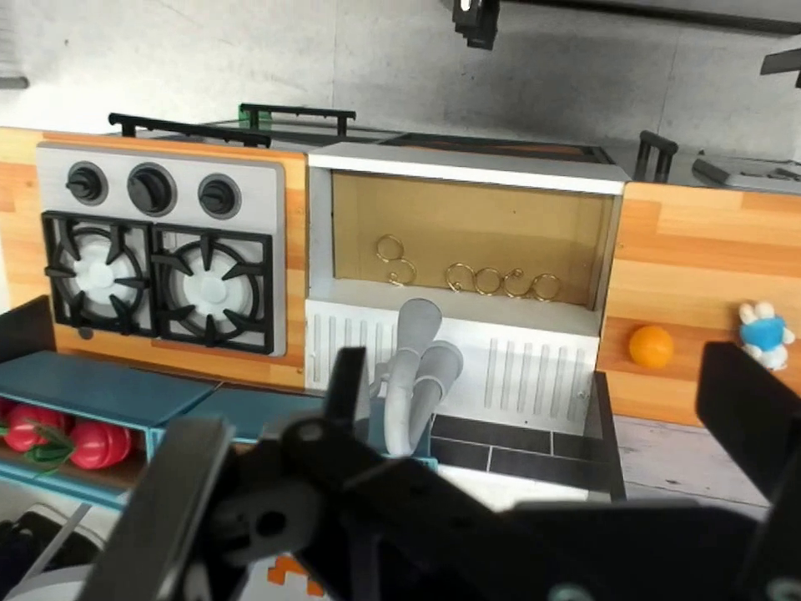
**Question:** For the part of the white ribbed board at (523, 385) to be kept by the crop, which half of the frame should be trimmed off, left or right?
A: right
B: left
**Answer:** B: left

**Question:** Pushing the white ribbed board at (523, 385) leftward: does that bring it nearer the image centre?
A: no
B: yes
**Answer:** B: yes

**Question:** With the camera turning leftward, would whatever is at the centre of the current view leave the shot earlier or later than the toy rabbit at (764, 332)?
A: later
B: earlier
**Answer:** A: later

